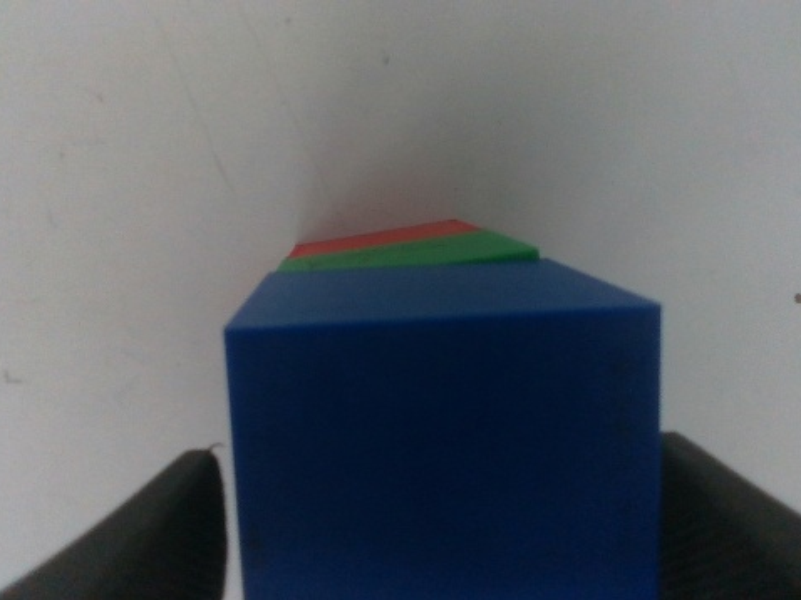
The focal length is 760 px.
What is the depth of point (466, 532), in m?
0.089
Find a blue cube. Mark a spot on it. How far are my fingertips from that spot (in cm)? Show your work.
Where the fingertips would meet: at (442, 487), depth ≈ 11.9 cm
Blue cube: at (444, 438), depth ≈ 8.7 cm
Forward = object depth − fingertip depth = 8.7 − 11.9 = -3.2 cm
Right of the fingertips ≈ -0.1 cm
Down from the fingertips ≈ -1.3 cm
Straight-line distance = √(forward² + right² + down²) = √((-3.2)² + (-0.1)² + (-1.3)²) = 3.5 cm
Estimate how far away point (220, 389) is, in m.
0.234
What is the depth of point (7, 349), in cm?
22.8
